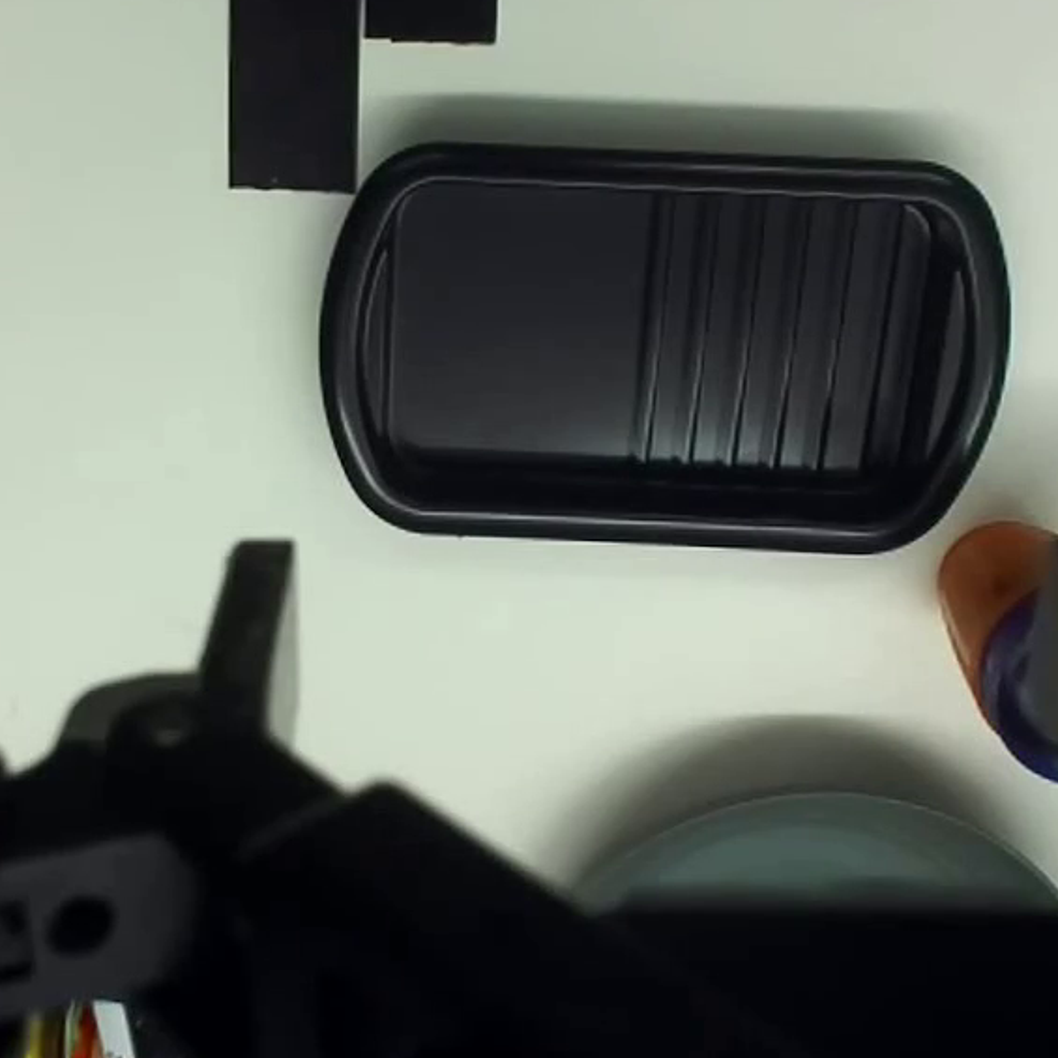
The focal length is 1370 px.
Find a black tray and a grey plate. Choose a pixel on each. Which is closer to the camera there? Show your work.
Black tray: pixel (521, 330), depth ≈ 54.5 cm
Grey plate: pixel (821, 847), depth ≈ 60.3 cm
Depths: 54.5 < 60.3
Closer to the camera: black tray
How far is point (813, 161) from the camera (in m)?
0.499
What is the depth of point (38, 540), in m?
0.587
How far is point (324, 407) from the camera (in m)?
0.542
